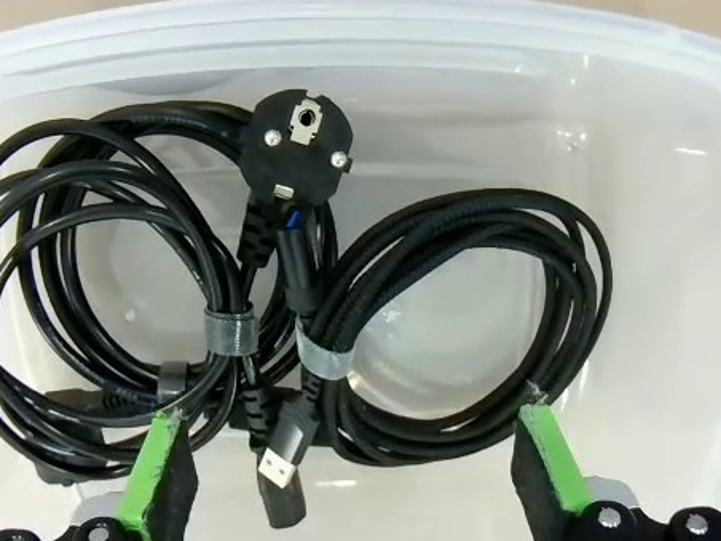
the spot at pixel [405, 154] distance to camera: 0.223 m
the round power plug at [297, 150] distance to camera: 0.169 m
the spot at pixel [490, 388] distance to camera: 0.257 m
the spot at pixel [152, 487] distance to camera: 0.109 m
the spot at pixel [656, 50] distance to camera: 0.117 m
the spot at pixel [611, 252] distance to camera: 0.223 m
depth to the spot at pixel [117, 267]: 0.231 m
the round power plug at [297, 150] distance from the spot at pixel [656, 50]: 0.104 m
